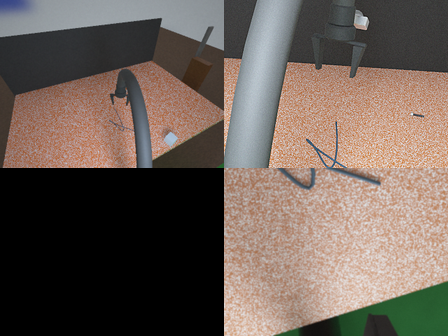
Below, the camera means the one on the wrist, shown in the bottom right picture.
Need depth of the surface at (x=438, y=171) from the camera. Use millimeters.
345 mm.
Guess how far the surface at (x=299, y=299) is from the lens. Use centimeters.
45.5 cm.
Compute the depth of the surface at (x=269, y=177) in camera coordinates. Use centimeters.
31.8 cm.
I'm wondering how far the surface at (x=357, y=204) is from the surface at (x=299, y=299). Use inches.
6.9 in.
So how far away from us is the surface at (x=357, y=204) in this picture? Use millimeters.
358 mm.
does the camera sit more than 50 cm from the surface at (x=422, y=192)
No.
